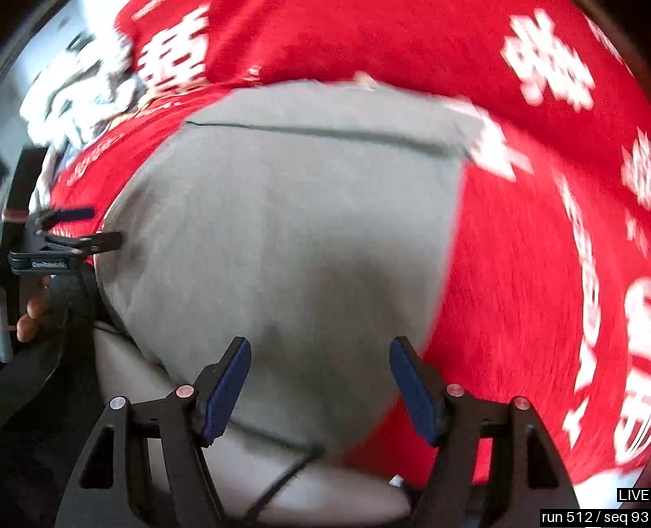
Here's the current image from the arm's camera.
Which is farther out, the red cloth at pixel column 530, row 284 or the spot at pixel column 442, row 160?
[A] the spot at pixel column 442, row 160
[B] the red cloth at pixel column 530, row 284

[A]

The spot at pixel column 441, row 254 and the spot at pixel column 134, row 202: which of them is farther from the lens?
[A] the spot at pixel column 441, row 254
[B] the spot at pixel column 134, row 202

[B]

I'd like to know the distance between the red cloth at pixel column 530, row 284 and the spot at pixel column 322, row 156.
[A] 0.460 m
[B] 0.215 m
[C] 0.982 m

[B]

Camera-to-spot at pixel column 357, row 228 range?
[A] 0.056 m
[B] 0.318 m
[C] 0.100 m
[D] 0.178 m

[D]

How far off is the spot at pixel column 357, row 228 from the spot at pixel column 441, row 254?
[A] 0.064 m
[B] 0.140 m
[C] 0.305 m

[A]

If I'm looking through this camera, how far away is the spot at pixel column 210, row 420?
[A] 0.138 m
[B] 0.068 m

[B]

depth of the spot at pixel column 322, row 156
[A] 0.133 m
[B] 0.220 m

[B]

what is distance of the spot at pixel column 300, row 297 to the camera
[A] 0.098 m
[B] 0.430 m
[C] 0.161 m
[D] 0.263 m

[C]

